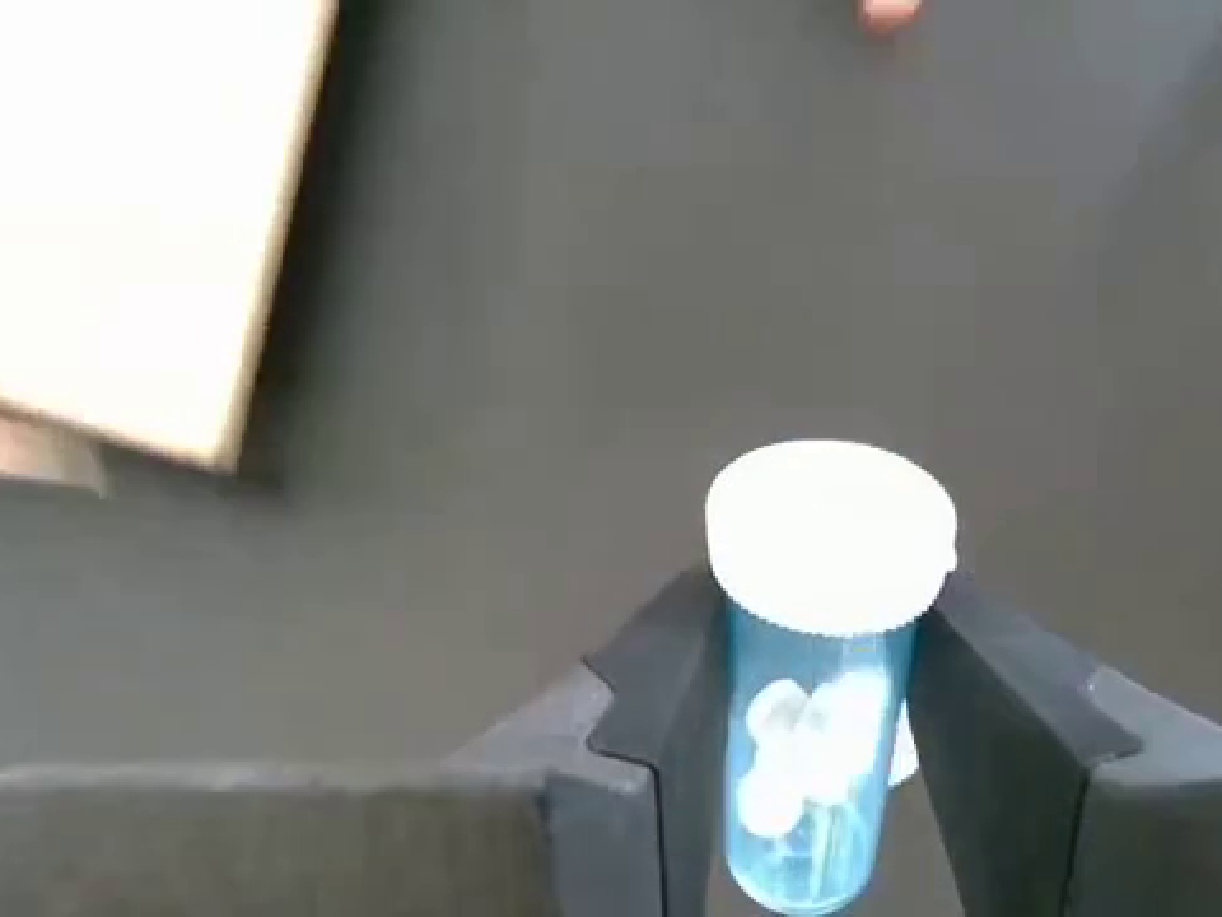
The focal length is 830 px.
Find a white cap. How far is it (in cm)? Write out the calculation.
Location: (828, 513)
Edge pixels: (709, 538), (953, 538)
Size in pixels = 953 - 709 = 244 px
Actual size ≈ 2.6 cm
Depth = focal length * actual size / size in pixels = 830 * 2.6 / 244 = 8.8 cm
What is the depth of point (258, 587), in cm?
28.5
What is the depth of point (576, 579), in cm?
29.1
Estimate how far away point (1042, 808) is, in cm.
6.6
